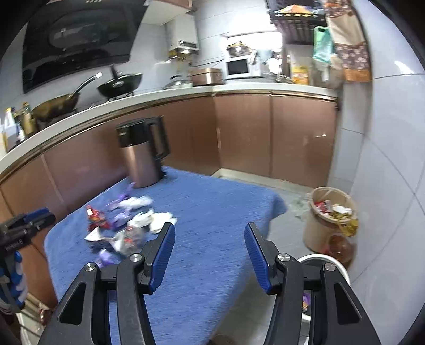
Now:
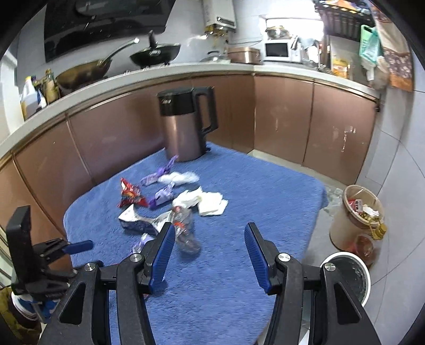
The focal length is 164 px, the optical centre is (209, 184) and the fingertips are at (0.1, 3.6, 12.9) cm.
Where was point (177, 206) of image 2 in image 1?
[129, 226]
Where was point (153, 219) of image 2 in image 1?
[112, 238]
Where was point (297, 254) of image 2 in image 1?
[240, 261]
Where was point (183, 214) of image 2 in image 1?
[134, 231]
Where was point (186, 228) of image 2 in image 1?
[135, 244]
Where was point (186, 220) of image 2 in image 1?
[135, 237]
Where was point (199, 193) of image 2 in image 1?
[151, 214]
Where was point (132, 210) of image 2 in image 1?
[97, 232]
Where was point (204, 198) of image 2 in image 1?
[155, 218]
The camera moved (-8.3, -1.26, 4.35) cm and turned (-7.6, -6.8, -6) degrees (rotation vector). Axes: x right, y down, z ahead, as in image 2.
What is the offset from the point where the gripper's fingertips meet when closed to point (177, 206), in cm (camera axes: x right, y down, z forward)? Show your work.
Match in image 1: (129, 226)
Lens distortion: too large to triangulate
Depth by eye ≈ 31.9 cm
Right of the camera ≈ -6.4 cm
Down from the camera ≈ 4.3 cm
From the fingertips = (right, down, depth) − fingertips = (-6.4, 4.3, 31.9) − (0.1, 3.6, 12.9) = (-6.5, 0.7, 19.0) cm
Is that point where the fingertips would close? no
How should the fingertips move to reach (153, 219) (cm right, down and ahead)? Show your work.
Match in image 1: (112, 238)
Lens distortion: too large to triangulate
Depth by eye ≈ 30.7 cm
Right of the camera ≈ -11.1 cm
Down from the camera ≈ 7.0 cm
From the fingertips = (right, down, depth) − fingertips = (-11.1, 7.0, 30.7) − (0.1, 3.6, 12.9) = (-11.2, 3.4, 17.8) cm
Is that point where the fingertips would close? no
